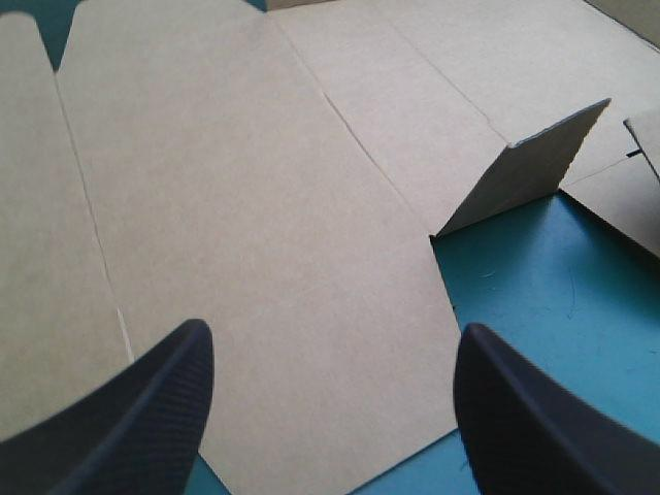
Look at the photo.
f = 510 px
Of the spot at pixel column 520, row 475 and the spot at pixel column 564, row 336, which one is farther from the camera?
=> The farther one is the spot at pixel column 564, row 336.
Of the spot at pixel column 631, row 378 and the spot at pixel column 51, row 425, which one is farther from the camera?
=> The farther one is the spot at pixel column 631, row 378.
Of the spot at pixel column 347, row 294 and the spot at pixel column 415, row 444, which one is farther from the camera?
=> The farther one is the spot at pixel column 347, row 294.
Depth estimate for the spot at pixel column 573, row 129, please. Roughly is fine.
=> Depth: 0.26 m.
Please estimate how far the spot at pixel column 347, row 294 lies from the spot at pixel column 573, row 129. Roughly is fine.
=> approx 0.15 m
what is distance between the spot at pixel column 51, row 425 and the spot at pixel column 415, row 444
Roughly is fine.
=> 0.20 m
